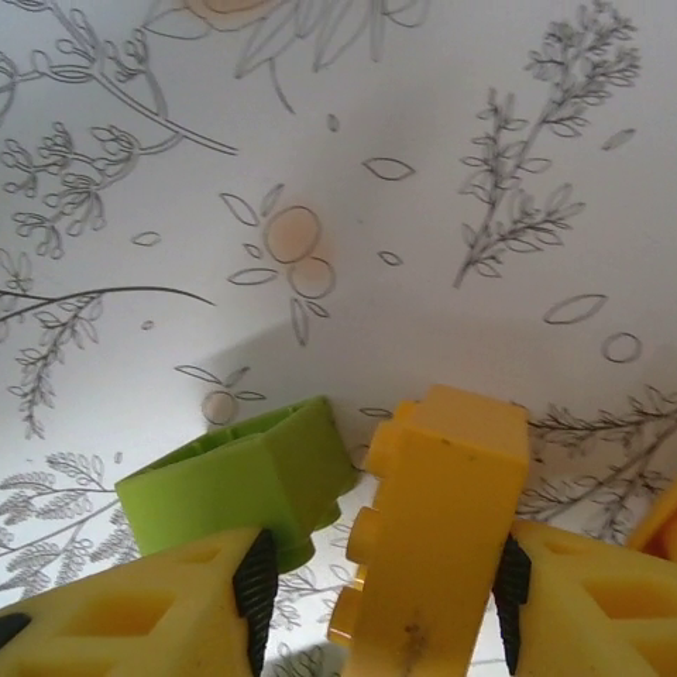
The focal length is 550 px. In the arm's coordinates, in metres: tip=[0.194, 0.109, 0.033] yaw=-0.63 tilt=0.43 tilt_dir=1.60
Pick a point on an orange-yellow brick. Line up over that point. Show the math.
Orange-yellow brick: pixel (442, 481)
Going straight down, the gripper lands at: (382, 548)
Gap right in the image ≈ 0.011 m
Gap up in the image ≈ 0.015 m
Image right, in the arm's axes = (cos(yaw), sin(yaw)) = (cos(-0.63), sin(-0.63)) = (0.808, -0.589)
Image up, in the arm's axes = (-sin(yaw), cos(yaw)) = (0.589, 0.808)
Move = gap right × image right + gap up × image up = 0.011 × (0.808, -0.589) + 0.015 × (0.589, 0.808) = (0.018, 0.006) m
Goal = tip + move = (0.194, 0.109) + (0.018, 0.006) = (0.212, 0.115) m
Distance to move = √(0.018² + 0.006²) = 0.019 m
Already lined up (within 0.02 m)? 0.019 < 0.02, so yes
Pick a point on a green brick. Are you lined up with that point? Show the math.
Green brick: pixel (237, 487)
Going straight down, the gripper lands at: (382, 548)
Gap right in the image ≈ -0.023 m
Gap up in the image ≈ 0.012 m
Image right, in the arm's axes = (cos(yaw), sin(yaw)) = (cos(-0.63), sin(-0.63)) = (0.808, -0.589)
Image up, in the arm's axes = (-sin(yaw), cos(yaw)) = (0.589, 0.808)
Move = gap right × image right + gap up × image up = -0.023 × (0.808, -0.589) + 0.012 × (0.589, 0.808) = (-0.012, 0.023) m
Goal = tip + move = (0.194, 0.109) + (-0.012, 0.023) = (0.182, 0.132) m
Distance to move = √((-0.012)² + 0.023²) = 0.026 m
Lined up (within 0.02 m)? 0.026 ≥ 0.02, so no
